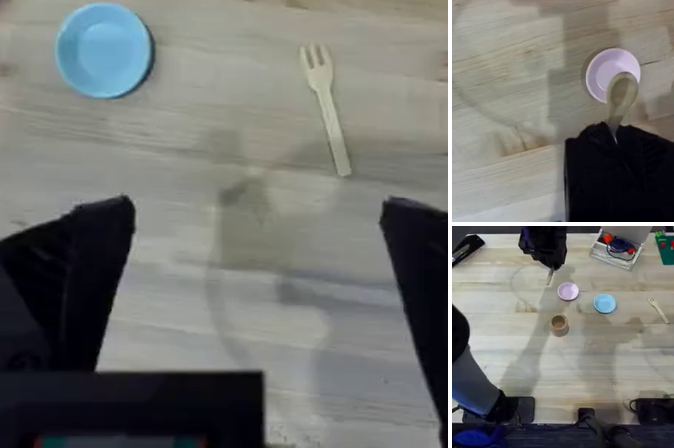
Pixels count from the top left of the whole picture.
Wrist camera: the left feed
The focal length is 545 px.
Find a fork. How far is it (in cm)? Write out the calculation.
Location: (326, 106)
Edge pixels: (310, 43), (350, 166)
Size in the image = sqrt((350 - 310)^2 + (166 - 43)^2) = 129 px
Actual size: about 11.0 cm
Distance = focal length * actual size / size in the image = 545 * 11.0 / 129 = 46.5 cm
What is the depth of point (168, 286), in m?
0.463
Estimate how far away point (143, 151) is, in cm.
46.2
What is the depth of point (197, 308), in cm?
46.3
